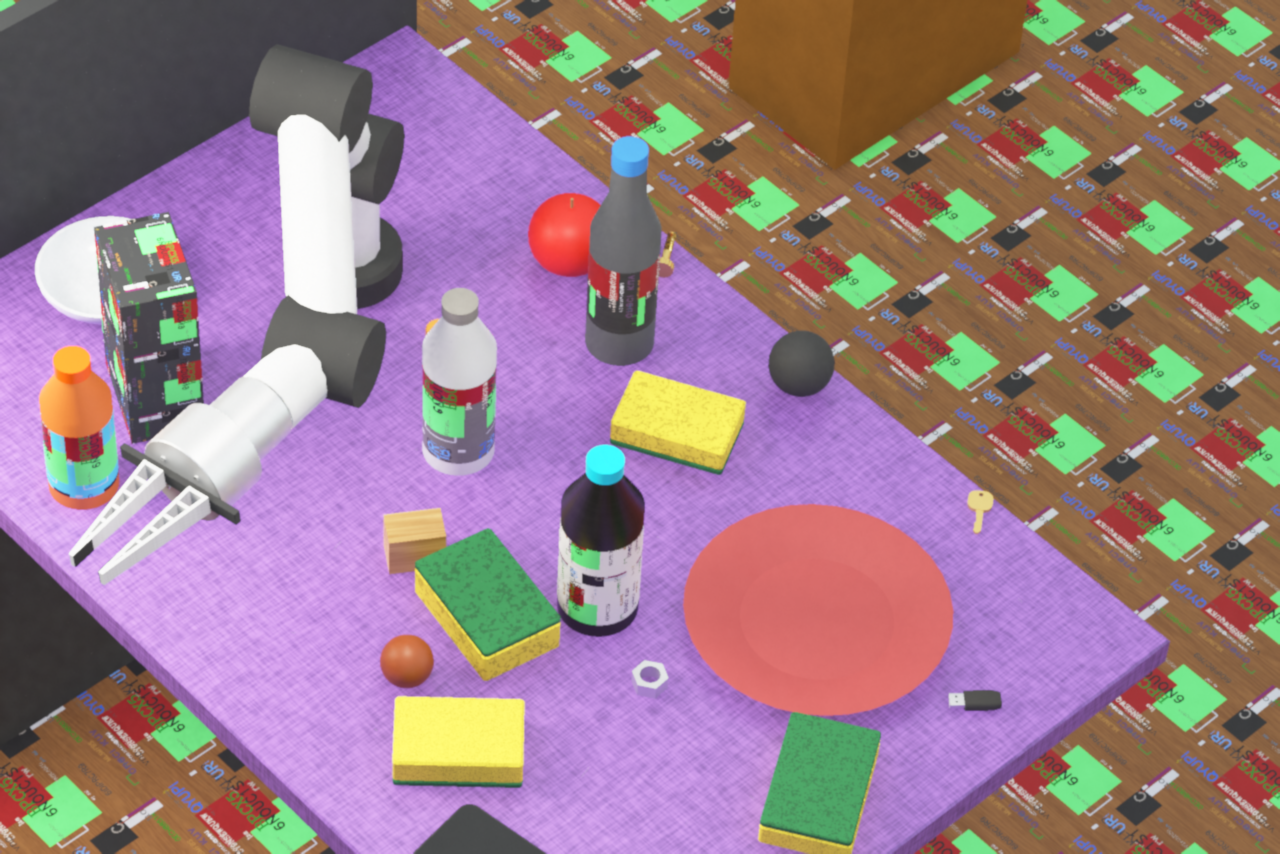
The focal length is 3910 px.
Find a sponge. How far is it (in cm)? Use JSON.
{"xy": [677, 422], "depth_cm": 327.8}
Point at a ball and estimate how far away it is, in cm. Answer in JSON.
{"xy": [801, 363], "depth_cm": 330.1}
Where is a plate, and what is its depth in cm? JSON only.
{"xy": [818, 609], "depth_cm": 318.4}
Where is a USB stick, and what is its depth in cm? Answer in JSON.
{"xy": [976, 700], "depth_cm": 312.2}
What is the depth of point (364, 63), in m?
3.59
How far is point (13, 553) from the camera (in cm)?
368.7
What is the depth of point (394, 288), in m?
3.40
